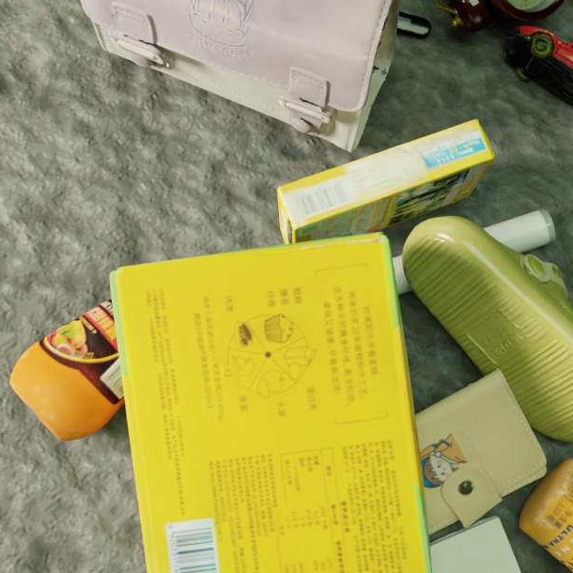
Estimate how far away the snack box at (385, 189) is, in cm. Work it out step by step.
Edges: (279, 226), (493, 152)
Real span ≈ 15.2 cm
Apparent span = sqrt((493 - 279)^2 + (226 - 152)^2) = 226 px
Focal length ≈ 860 px
Depth = focal length * real span / apparent span = 860 * 15.2 / 226 = 57.8 cm
